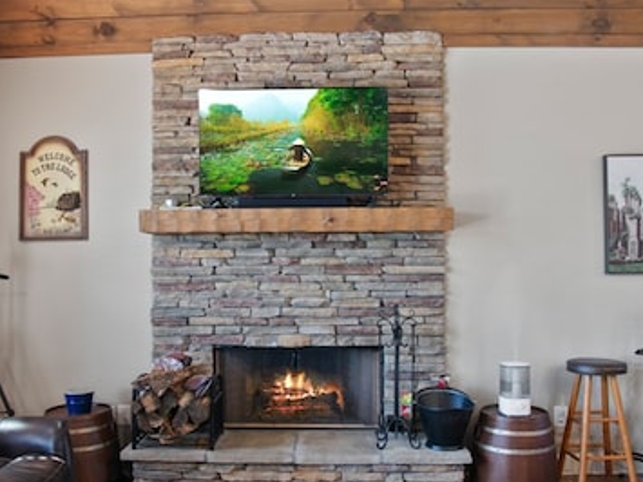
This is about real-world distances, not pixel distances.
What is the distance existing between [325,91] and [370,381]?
1.79m

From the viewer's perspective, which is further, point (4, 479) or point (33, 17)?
point (33, 17)

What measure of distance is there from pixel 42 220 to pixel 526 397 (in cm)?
311

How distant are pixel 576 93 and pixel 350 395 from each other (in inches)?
93.1

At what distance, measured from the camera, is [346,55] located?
3825mm

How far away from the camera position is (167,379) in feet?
10.9

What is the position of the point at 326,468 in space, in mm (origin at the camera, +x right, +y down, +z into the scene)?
(29, 1247, 3288)

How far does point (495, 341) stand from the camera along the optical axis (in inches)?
150

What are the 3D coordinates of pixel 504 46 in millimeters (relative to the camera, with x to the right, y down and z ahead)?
(1129, -1200, 3874)

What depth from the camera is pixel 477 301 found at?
3.81m

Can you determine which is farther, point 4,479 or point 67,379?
point 67,379

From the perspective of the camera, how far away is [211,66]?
12.6 feet

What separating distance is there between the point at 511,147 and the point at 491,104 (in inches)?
11.7

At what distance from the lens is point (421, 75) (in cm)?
383

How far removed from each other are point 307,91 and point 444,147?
3.04ft

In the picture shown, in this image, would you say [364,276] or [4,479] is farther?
[364,276]

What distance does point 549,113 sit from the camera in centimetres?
387

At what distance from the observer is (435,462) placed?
3.26 meters

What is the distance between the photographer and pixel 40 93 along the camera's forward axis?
154 inches

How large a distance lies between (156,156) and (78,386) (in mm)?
1549

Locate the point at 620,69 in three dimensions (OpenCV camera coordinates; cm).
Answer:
(185, -105, 389)
